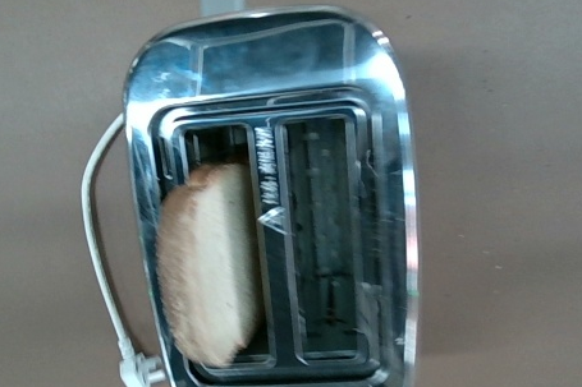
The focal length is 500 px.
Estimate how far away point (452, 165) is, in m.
0.429
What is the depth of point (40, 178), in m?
0.463
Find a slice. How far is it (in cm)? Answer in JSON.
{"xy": [207, 234], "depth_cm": 24.4}
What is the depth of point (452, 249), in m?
0.447
